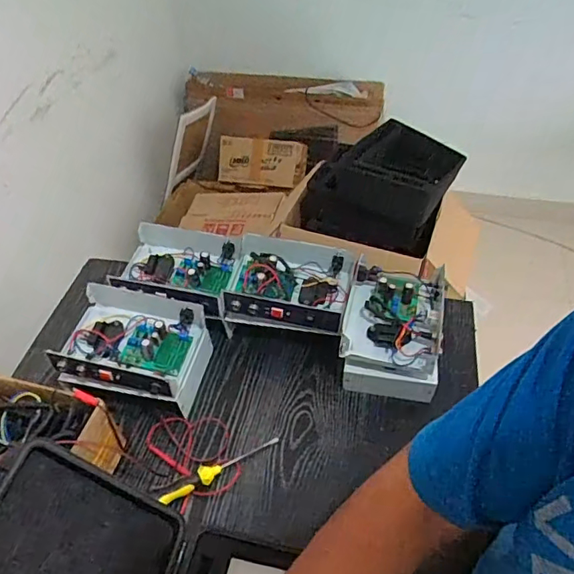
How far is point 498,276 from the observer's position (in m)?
2.01

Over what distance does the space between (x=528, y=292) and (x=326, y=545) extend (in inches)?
69.77

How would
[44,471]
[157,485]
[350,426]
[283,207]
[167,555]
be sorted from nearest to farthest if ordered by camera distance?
1. [44,471]
2. [167,555]
3. [157,485]
4. [350,426]
5. [283,207]

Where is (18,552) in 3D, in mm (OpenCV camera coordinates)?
(-259, 257, 486)

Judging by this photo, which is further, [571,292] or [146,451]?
[571,292]

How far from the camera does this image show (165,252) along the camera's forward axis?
3.184ft

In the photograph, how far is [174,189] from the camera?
208.6 cm

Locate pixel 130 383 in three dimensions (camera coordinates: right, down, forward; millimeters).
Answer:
(-237, 146, 764)

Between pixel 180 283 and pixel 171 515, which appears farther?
pixel 180 283

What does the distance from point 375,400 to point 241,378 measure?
227 mm

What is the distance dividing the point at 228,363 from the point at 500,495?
0.56 meters

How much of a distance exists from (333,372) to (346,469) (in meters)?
0.17

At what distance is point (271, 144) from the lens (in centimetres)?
193.0

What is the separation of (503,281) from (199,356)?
1.54 m

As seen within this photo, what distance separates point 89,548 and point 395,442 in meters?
0.45

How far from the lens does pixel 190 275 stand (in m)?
0.88

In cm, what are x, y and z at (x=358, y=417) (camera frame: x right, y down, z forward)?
(11.4, 20.8, 80.5)

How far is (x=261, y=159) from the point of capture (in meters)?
1.95

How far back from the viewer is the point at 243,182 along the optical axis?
2.05 meters

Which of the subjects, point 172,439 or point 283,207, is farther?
point 283,207

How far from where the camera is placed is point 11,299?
2077 mm

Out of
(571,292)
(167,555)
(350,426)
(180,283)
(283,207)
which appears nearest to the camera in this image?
(167,555)

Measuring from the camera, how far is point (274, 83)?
213.1 centimetres
